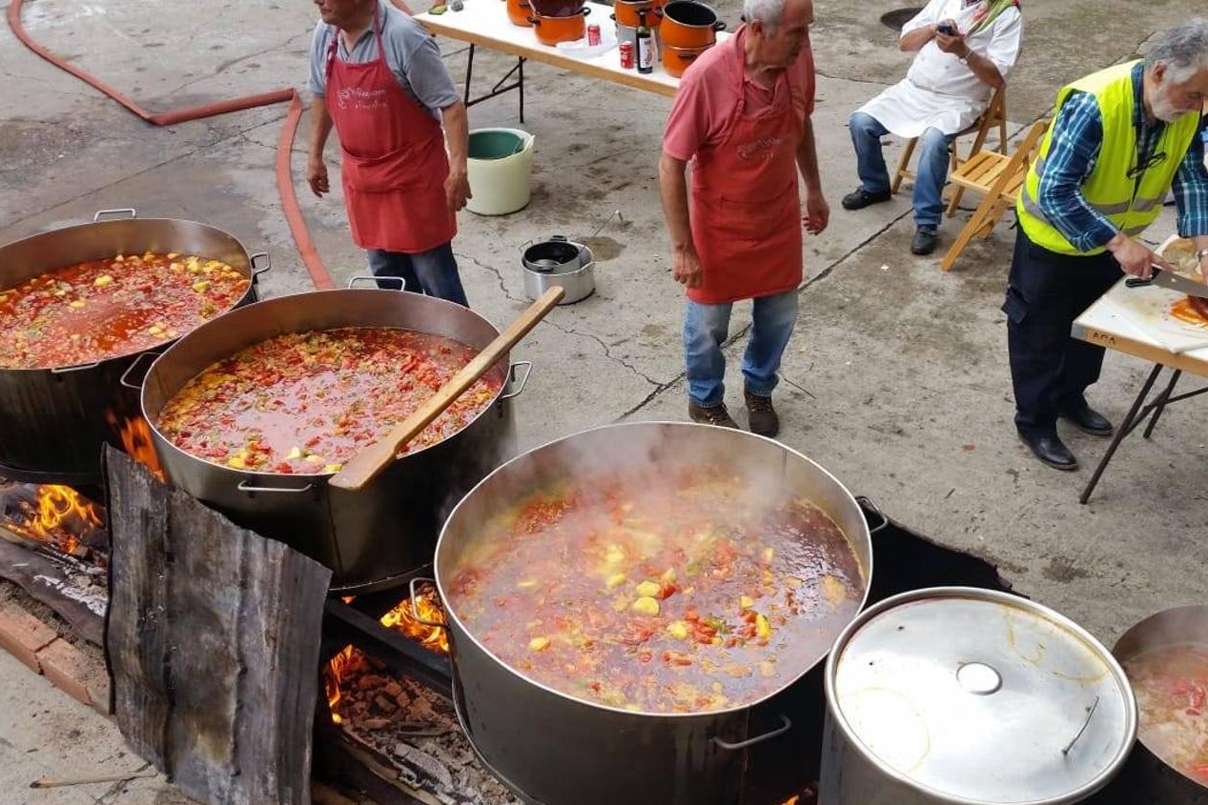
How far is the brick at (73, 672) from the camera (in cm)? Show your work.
Endpoints: (36, 654), (109, 701)
Actual span ~ 30.2 cm
Span in pixels = sqrt((109 - 36)**2 + (701 - 654)**2) = 87 px
Focal length ~ 1090 px
Distance = focal length * actual span / span in pixels = 1090 * 30.2 / 87 = 378.4 cm
